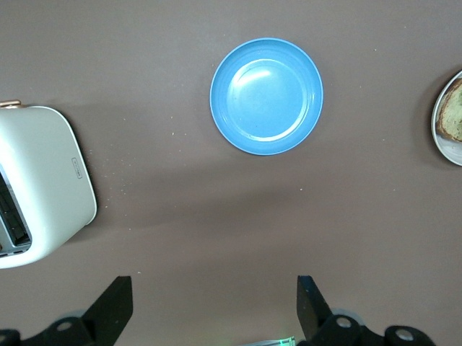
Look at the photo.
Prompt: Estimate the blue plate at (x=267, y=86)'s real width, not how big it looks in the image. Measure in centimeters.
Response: 19.8 cm

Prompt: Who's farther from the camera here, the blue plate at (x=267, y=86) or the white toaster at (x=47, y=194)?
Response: the blue plate

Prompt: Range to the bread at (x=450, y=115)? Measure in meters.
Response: 0.497 m

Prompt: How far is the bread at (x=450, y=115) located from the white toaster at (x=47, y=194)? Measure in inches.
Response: 26.6 in

